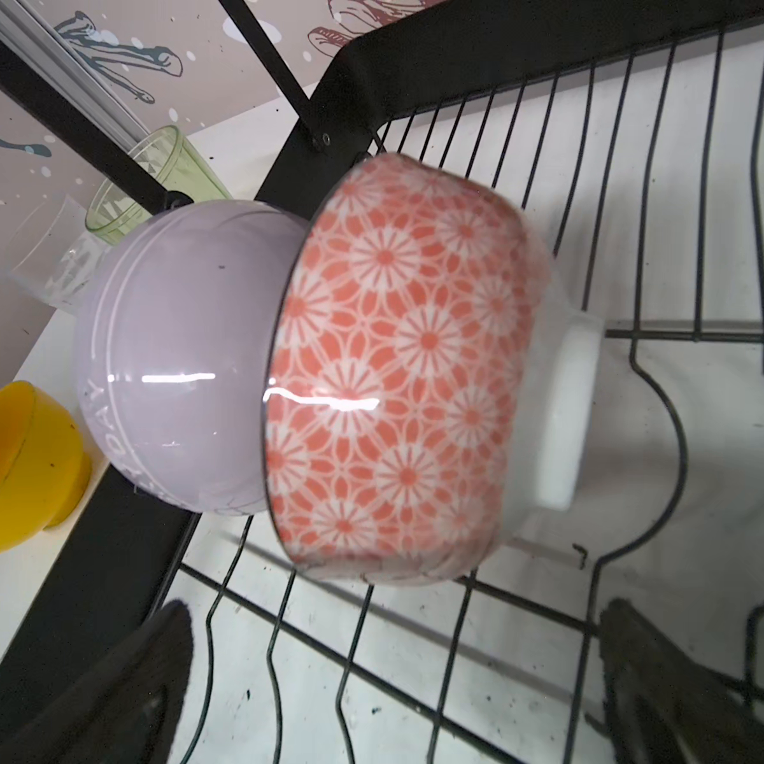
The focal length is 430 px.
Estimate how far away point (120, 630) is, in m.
0.184
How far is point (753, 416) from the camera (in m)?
0.135
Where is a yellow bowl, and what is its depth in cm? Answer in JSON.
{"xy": [10, 479], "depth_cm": 26.1}
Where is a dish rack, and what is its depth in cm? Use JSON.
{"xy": [752, 163], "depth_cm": 16.3}
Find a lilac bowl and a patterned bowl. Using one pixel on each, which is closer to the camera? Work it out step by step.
Lilac bowl: pixel (184, 293), depth ≈ 12.2 cm
Patterned bowl: pixel (430, 393), depth ≈ 7.9 cm
Compare the depths: 7.9 < 12.2
Answer: patterned bowl
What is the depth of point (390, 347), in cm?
7.9
